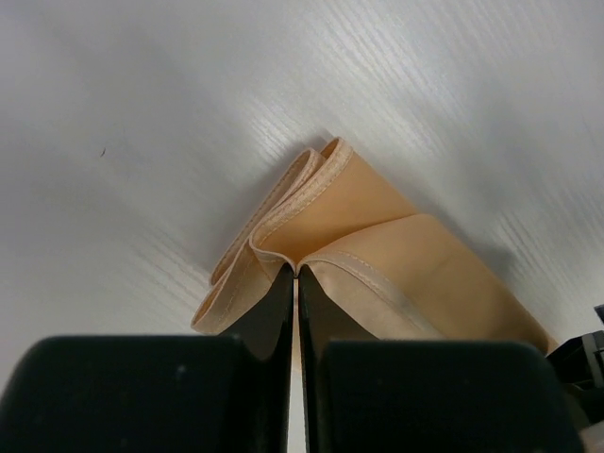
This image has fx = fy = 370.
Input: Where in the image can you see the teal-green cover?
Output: I don't see any teal-green cover in this image.
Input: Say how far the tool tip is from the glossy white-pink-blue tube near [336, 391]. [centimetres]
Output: I can't tell, because I don't see any glossy white-pink-blue tube.
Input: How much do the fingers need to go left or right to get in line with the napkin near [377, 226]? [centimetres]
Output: Maybe 3.7 centimetres right.
